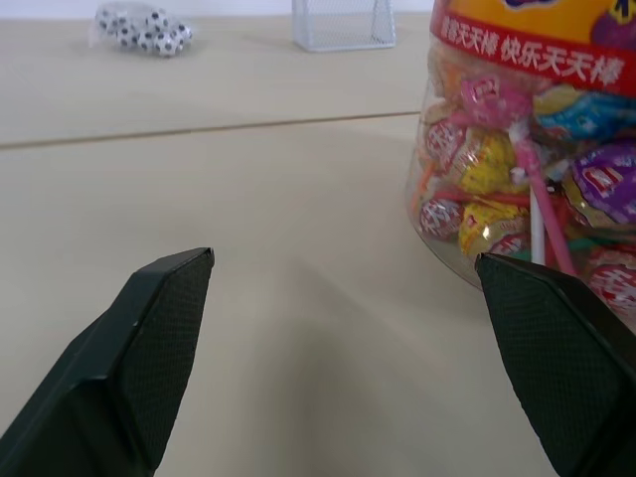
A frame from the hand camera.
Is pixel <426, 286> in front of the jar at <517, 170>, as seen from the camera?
No
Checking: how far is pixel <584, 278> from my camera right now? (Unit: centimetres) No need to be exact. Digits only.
12
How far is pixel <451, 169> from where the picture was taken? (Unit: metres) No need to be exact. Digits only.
0.14
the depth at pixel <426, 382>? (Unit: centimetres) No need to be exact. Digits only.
12
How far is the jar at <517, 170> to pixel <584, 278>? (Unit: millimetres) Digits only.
40
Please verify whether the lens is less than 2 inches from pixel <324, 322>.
No
